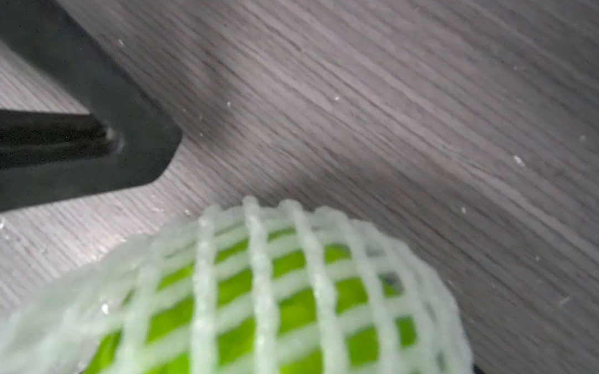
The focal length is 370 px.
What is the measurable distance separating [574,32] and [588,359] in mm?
80

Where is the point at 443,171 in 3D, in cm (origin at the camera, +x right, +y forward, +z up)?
(4.0, 10.4, 0.4)

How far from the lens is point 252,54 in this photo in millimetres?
110

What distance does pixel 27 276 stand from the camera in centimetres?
11.8

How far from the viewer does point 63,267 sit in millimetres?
117

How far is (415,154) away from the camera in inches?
4.13

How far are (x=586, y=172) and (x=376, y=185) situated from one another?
0.05 meters

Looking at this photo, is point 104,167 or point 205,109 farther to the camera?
point 205,109

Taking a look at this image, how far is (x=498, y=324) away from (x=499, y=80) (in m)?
0.06

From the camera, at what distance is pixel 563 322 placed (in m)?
0.10

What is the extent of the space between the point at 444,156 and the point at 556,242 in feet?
0.12

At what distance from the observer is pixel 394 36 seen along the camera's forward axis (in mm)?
105

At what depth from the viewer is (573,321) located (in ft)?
0.33

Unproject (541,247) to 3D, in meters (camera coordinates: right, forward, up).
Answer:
(0.064, 0.102, -0.015)

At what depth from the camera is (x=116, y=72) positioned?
7.1cm

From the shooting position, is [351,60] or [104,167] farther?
[351,60]
